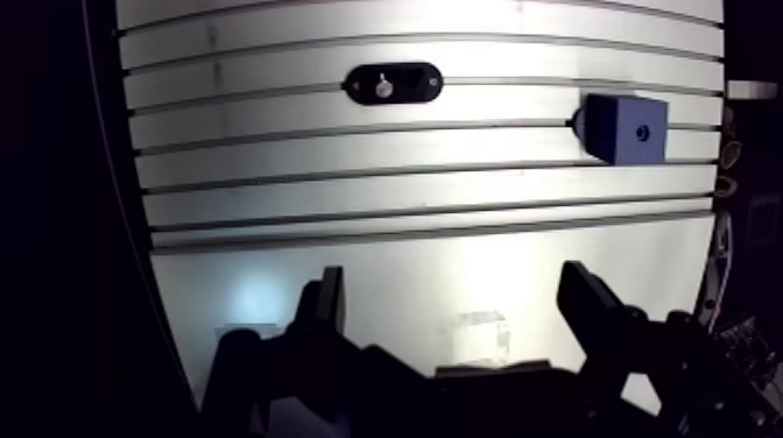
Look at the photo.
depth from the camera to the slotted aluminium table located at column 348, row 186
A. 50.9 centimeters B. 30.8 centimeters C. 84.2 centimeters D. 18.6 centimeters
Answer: A
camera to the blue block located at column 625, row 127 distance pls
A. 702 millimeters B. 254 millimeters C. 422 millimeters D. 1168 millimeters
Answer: C
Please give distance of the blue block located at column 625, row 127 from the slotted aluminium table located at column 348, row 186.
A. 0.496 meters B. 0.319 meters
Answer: B
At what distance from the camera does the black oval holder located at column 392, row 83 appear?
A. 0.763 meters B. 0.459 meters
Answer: B
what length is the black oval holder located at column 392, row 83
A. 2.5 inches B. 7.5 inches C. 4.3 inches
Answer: C
